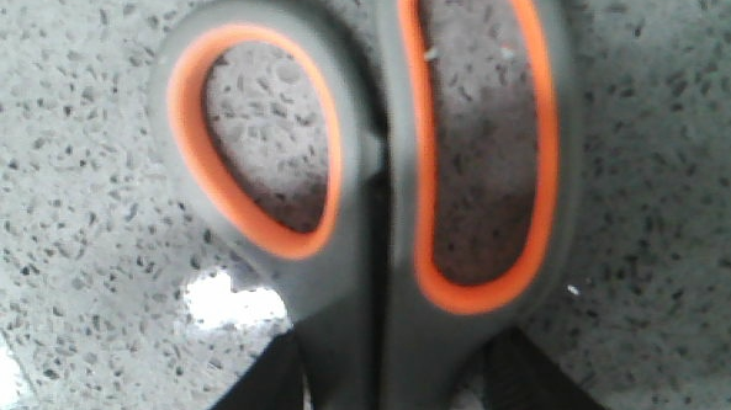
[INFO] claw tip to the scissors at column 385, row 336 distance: 0.3 inches.
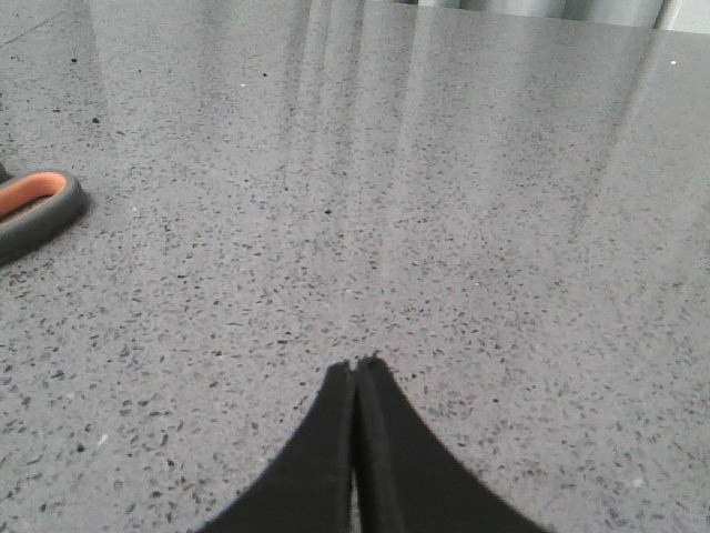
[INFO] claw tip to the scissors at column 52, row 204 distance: 6.4 inches.
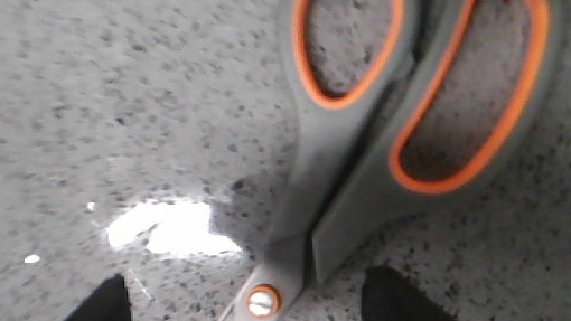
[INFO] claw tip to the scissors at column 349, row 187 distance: 2.2 inches.
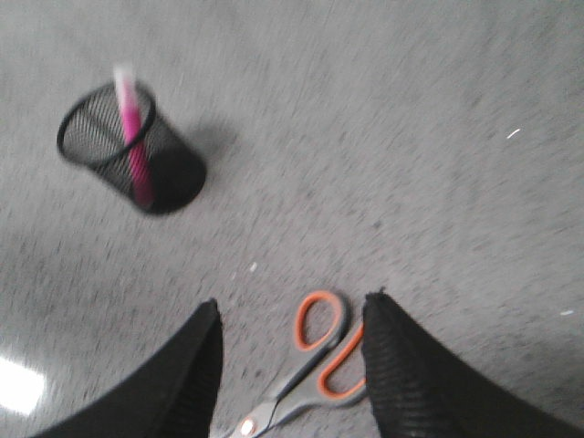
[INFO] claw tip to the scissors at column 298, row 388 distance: 7.9 inches.
